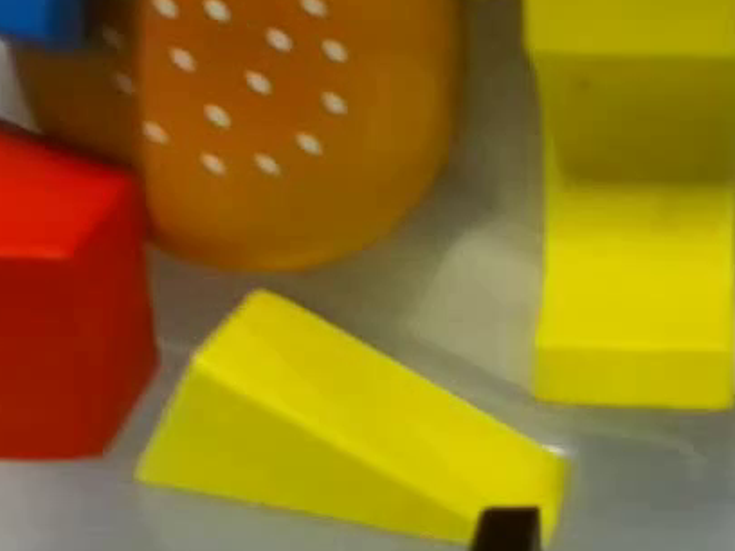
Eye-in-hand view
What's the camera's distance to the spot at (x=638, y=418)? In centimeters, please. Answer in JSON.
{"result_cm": 23.5}
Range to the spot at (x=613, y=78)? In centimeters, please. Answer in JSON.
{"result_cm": 19.5}
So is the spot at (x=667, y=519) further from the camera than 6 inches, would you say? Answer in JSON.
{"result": true}
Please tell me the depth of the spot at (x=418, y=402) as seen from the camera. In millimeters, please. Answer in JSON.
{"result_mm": 227}
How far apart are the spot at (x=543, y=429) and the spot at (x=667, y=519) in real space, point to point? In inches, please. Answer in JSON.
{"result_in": 1.1}
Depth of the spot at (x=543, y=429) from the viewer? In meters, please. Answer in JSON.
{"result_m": 0.242}
